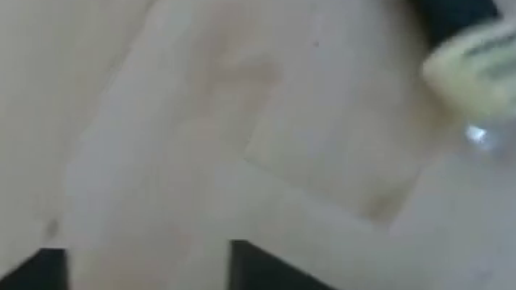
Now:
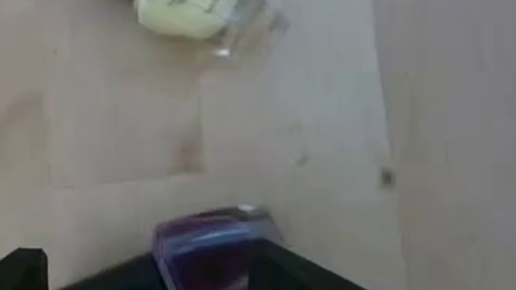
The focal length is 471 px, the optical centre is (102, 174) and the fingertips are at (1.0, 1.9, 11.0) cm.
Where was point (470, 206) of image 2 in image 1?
out of view
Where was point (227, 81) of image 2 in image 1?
[462, 169]
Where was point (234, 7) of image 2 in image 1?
out of view
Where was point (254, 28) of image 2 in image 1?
out of view
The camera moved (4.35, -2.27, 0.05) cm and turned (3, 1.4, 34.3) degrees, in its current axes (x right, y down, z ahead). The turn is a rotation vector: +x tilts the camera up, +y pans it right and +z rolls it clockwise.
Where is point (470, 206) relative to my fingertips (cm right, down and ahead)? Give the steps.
Match in image 1: out of view, so can't triangulate
Depth ≈ 11.1 cm
Right of the camera = (x − centre x) × depth ÷ focal length = (470 − 102) × 11.1 ÷ 471 = 8.7 cm
Down from the camera = (y − centre y) × depth ÷ focal length = (206 − 174) × 11.1 ÷ 471 = 0.8 cm
From the fingertips = (right, down, depth) − fingertips = (8.7, 0.8, 11.1) − (1.0, 1.9, 11.0) = (7.7, -1.1, 0.1) cm
If I closed now, would that point be between the fingertips? no
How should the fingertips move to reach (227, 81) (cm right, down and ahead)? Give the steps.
Match in image 1: (462, 169)
Lens distortion: small
With the camera's turn undone = (462, 169) rotated by (-3, -1.4, -34.3) degrees = (385, -1)
Shift in x = 385 − 227 = 158 px
Pixels from centre = 385 − 102 = 283 px
Depth = (focal length × move right − pixels from centre × move ahead) ÷ shift = (471 × 4.35 − 283 × 0.05) ÷ 158 = (2048.85 − 14.15) ÷ 158 = 2034.7 ÷ 158 = 12.9 cm
Right of the camera = (x − centre x) × depth ÷ focal length = (227 − 102) × 12.9 ÷ 471 = 3.4 cm
Down from the camera = (y − centre y) × depth ÷ focal length = (81 − 174) × 12.9 ÷ 471 = -2.5 cm
From the fingertips = (right, down, depth) − fingertips = (3.4, -2.5, 12.9) − (1.0, 1.9, 11.0) = (2.4, -4.4, 1.9) cm
If I closed now, would that point be between the fingertips? no
